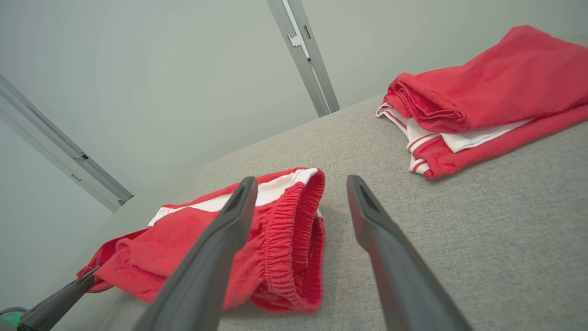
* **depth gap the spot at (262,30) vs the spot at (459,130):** 0.409 m
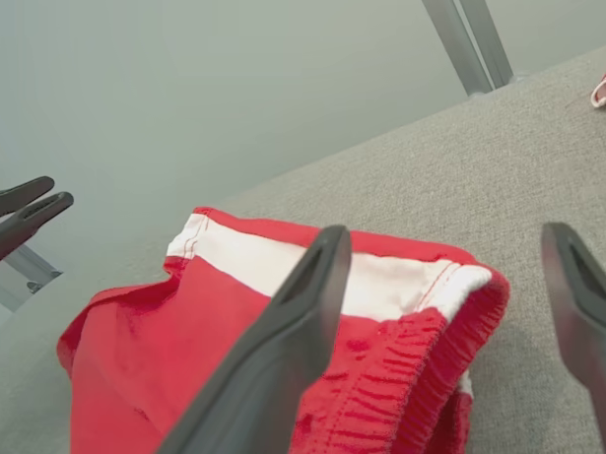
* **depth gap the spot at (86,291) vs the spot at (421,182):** 0.229 m
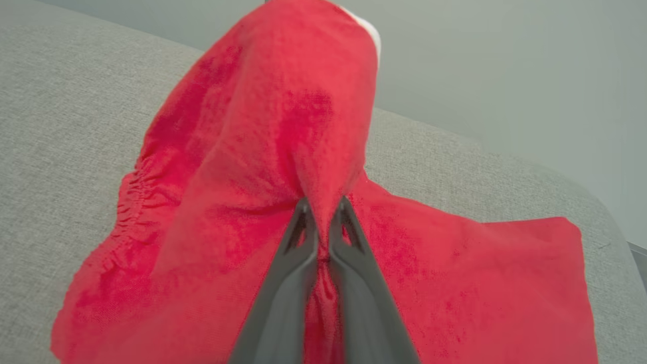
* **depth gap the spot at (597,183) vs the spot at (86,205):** 0.480 m
